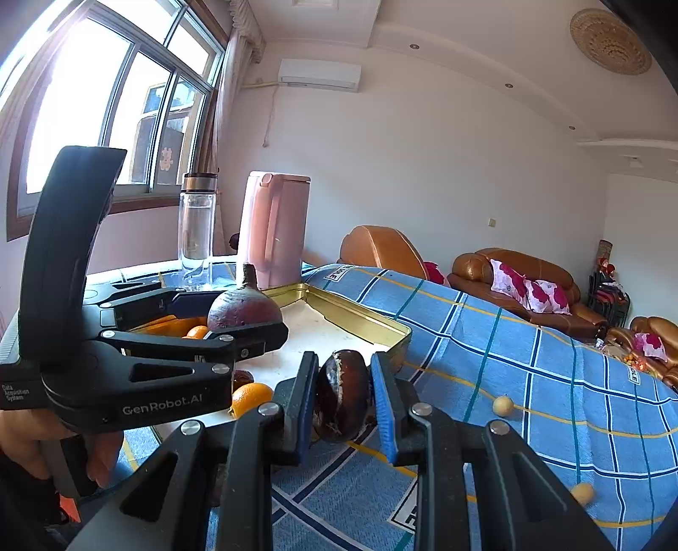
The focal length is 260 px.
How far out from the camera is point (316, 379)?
10.5 centimetres

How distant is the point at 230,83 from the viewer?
5.036 ft

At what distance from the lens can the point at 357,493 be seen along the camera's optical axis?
143 millimetres

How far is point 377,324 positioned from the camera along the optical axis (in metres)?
0.337

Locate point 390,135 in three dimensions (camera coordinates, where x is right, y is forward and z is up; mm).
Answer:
(469, 2184, 1527)

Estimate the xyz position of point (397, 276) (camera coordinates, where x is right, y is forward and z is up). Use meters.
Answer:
(0.106, 0.487, 0.030)

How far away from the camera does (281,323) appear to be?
15.5 centimetres

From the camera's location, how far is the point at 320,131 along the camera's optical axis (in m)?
2.155

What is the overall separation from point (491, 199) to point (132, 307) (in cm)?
306.6

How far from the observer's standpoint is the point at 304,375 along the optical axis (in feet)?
0.314

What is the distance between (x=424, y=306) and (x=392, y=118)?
2.457 meters

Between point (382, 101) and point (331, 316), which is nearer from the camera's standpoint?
point (331, 316)

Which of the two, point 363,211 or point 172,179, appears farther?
point 363,211

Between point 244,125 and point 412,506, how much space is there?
284.9 centimetres

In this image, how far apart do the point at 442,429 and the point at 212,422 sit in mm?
187

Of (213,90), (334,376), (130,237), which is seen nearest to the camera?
(334,376)

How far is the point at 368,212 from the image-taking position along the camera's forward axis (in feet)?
8.038
